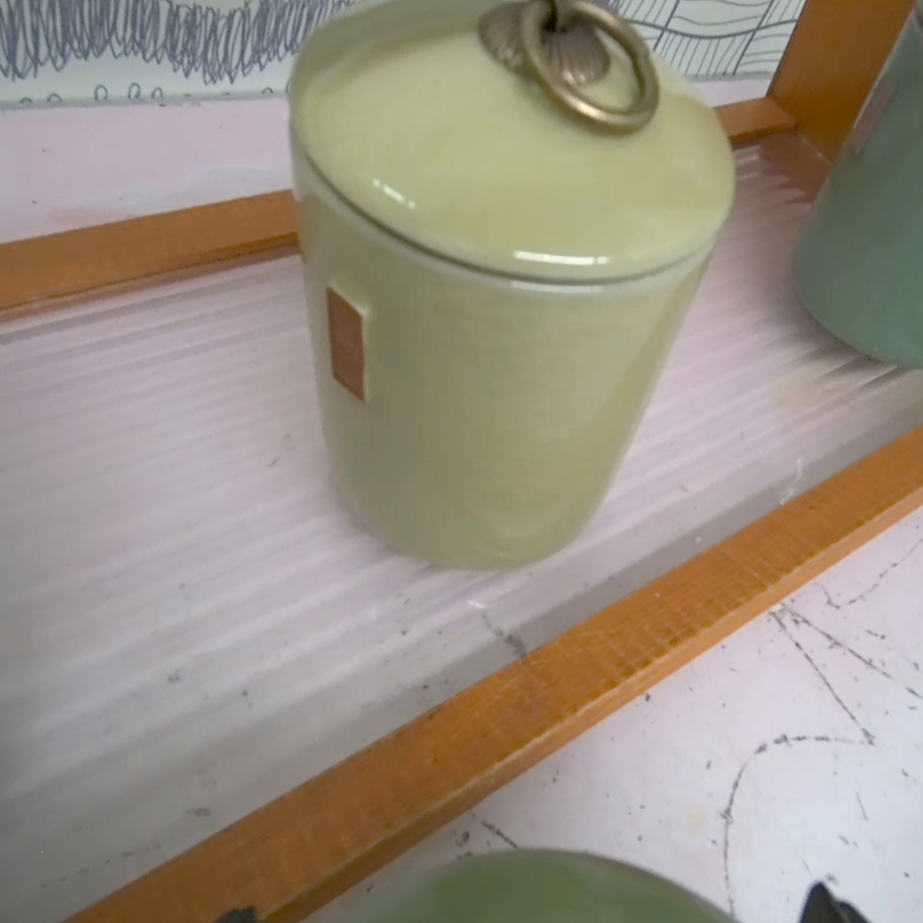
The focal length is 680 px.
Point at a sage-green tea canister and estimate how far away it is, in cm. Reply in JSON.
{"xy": [510, 164], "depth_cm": 10.0}
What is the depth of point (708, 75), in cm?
40.1
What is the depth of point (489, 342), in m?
0.110
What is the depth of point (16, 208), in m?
0.226
